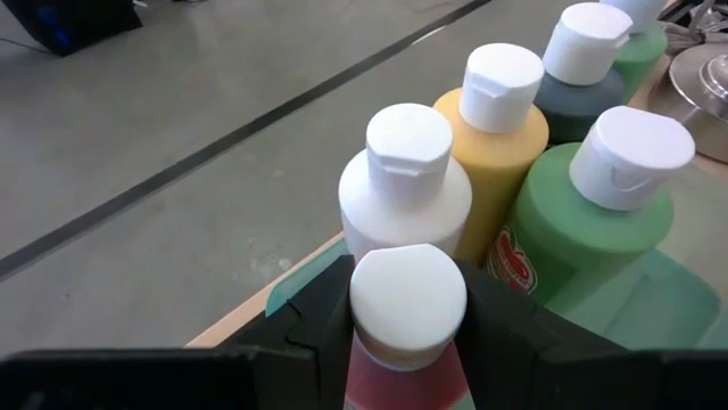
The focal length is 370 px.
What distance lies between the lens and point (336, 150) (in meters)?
1.513

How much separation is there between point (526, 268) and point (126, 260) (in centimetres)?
143.4

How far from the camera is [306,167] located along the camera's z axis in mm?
1468

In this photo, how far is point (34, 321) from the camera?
3.770 ft

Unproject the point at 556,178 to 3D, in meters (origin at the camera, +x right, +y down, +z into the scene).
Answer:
(0.070, -0.011, 0.135)

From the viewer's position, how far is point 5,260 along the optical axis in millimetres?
1270

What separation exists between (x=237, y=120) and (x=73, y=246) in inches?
30.84

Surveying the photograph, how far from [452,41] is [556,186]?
2.005 meters

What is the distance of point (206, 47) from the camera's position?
6.459 feet

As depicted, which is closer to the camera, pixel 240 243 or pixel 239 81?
pixel 240 243

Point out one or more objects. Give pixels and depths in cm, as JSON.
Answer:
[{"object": "white cap", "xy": [408, 298], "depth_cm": 8.6}]

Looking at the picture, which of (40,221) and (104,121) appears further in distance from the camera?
(104,121)

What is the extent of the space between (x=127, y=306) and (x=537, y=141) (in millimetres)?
1364

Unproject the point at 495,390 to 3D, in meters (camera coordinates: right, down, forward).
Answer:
(0.026, 0.037, 0.074)

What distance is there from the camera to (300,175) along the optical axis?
144.6 centimetres

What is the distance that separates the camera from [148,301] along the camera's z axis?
1178 millimetres

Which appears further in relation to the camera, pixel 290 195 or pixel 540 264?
pixel 290 195

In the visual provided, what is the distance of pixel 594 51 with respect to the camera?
0.491 ft
